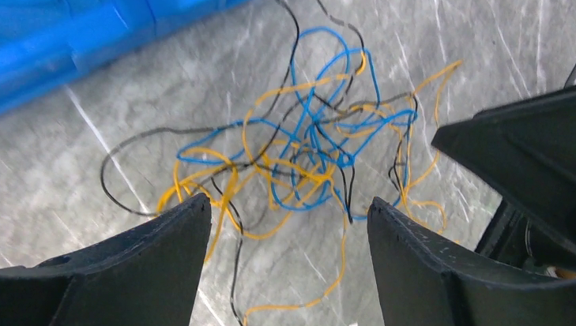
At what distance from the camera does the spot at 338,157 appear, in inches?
10
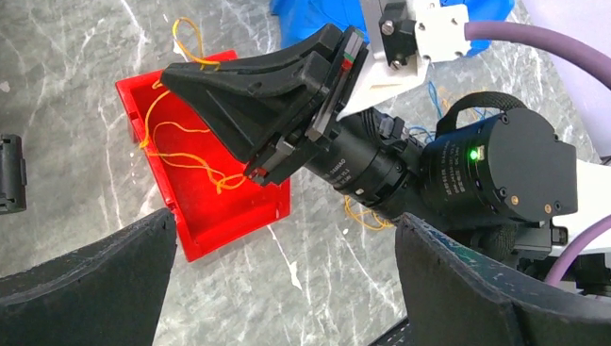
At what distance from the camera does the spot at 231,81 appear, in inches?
10
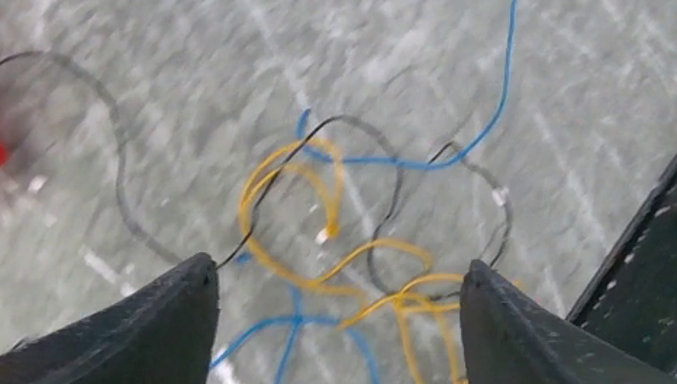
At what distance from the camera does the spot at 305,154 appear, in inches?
13
